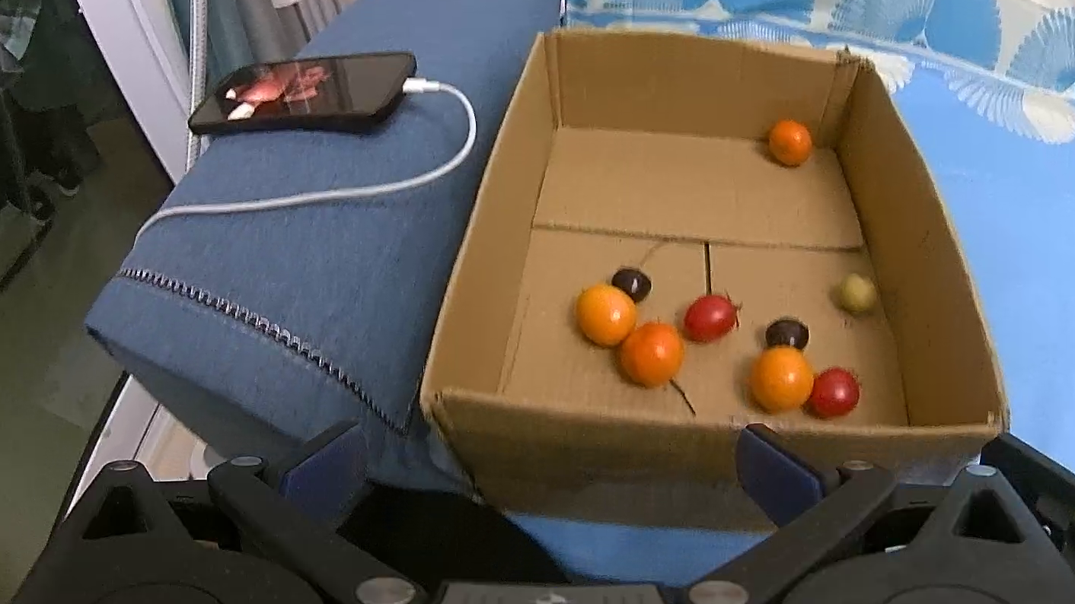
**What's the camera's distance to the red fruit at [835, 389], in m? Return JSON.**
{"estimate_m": 0.303}

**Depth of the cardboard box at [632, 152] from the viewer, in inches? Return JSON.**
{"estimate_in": 19.0}

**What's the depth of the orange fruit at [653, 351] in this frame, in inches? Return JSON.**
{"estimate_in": 12.8}

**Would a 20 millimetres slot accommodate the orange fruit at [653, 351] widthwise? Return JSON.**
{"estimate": false}

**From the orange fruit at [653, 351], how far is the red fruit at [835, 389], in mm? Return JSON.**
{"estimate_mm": 113}

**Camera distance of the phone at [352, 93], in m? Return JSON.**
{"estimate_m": 0.323}

